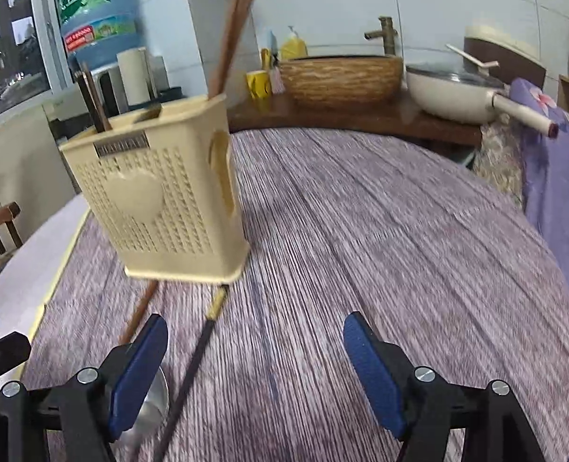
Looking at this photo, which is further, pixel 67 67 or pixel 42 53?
pixel 67 67

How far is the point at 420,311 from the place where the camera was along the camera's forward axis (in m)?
0.209

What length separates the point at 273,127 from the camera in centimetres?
76.4

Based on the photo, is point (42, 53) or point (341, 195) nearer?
point (341, 195)

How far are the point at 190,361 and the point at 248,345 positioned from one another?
0.046m

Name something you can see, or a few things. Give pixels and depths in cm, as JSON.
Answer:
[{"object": "loose black chopstick", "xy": [189, 383], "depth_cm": 17.6}]

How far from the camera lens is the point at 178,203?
208 millimetres

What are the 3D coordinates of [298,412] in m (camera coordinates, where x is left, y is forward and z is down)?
(-0.011, 0.157, 0.114)

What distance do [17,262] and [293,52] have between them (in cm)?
107.5

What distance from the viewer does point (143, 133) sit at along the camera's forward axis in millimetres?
171

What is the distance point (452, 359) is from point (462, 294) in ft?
0.219

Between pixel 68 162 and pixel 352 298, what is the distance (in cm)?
26.7

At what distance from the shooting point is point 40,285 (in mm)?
270

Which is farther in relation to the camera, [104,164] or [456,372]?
[104,164]

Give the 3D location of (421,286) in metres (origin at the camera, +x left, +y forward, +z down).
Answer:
(-0.120, 0.229, 0.047)

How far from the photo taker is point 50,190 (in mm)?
779

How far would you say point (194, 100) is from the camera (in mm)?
220

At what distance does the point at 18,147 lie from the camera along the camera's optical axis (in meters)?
0.630
